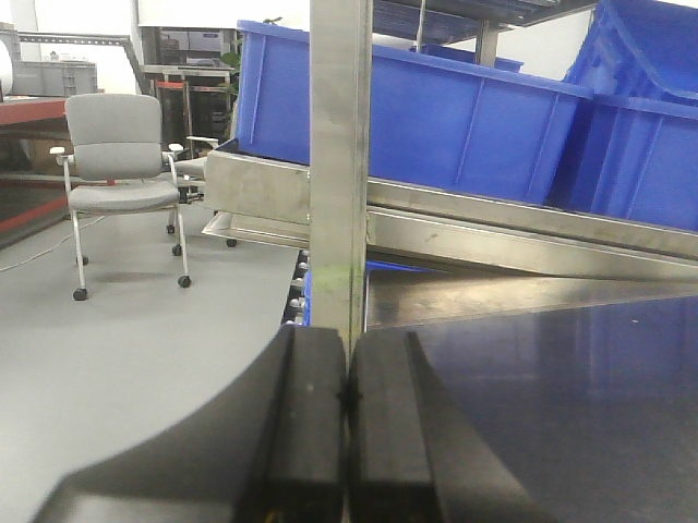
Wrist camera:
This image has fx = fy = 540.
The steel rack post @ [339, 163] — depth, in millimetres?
561 millimetres.
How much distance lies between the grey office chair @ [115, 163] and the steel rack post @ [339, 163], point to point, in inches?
87.9 inches.
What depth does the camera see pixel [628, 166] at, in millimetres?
671 millimetres.
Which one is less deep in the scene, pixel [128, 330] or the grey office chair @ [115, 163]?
Pixel [128, 330].
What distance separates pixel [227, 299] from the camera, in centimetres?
237.8 centimetres.
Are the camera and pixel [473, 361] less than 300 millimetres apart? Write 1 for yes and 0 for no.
0
